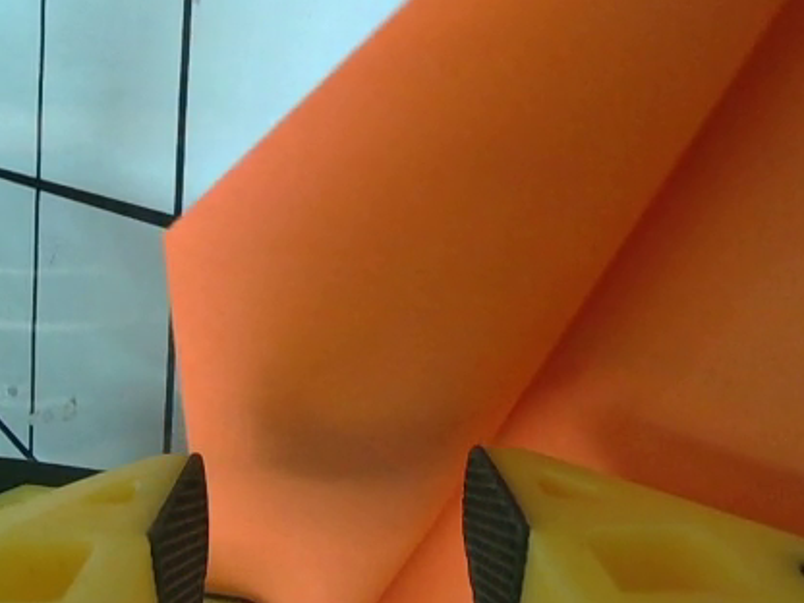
[request] How far should the end effector advance along its axis to be level with the paper seen at x=534, y=221? Roughly is fine.
[reply] Approximately 14 mm.
[request] How far laterally do the gripper fingers have to travel to be aligned with the paper seen at x=534, y=221? Roughly is fine.
[reply] 24 mm to the right.
[request] Vertical offset of the paper seen at x=534, y=221 w.r.t. gripper axis, end-effector frame. Roughly is fine.
[reply] 30 mm up.
